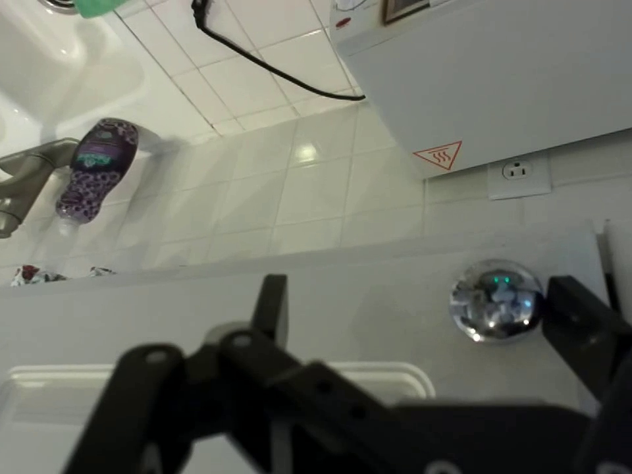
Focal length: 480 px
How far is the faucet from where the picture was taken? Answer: 97.3 centimeters
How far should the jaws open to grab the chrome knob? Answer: 3.1 centimeters
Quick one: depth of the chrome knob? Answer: 17.0 centimeters
